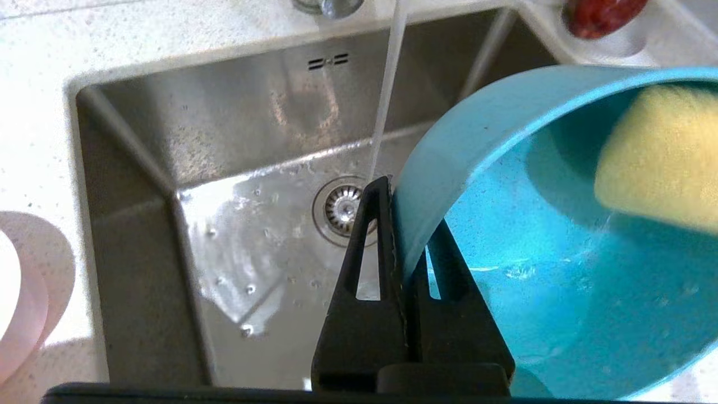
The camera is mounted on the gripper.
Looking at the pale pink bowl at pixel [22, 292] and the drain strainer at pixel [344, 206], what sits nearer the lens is the pale pink bowl.
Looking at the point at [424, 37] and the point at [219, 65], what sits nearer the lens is the point at [219, 65].
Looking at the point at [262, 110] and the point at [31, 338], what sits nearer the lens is the point at [31, 338].
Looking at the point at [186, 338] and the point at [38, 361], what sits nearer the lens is the point at [38, 361].
